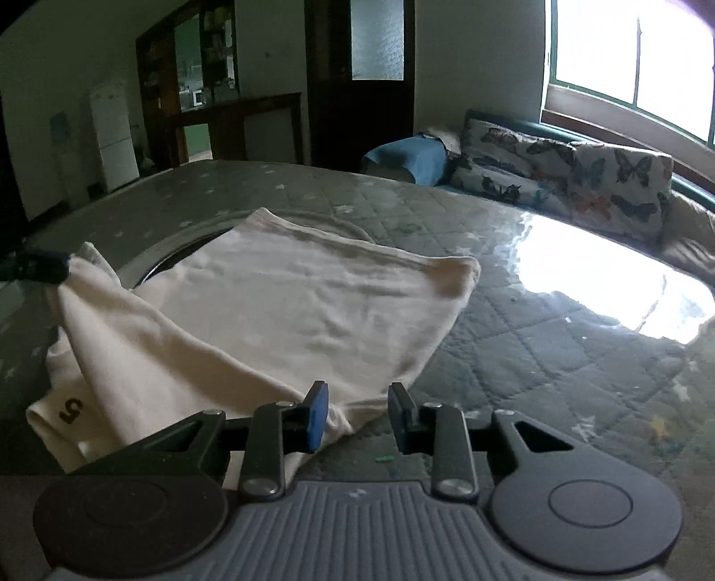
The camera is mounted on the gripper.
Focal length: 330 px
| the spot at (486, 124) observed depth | 1.49 metres |
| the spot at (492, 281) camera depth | 0.31 metres |
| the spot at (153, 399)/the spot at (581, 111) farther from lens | the spot at (581, 111) |
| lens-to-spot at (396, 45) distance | 1.97 metres |
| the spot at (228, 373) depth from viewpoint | 0.18 metres |
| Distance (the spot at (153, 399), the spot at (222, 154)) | 3.34 metres |
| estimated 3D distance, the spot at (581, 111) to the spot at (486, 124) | 0.98 metres |
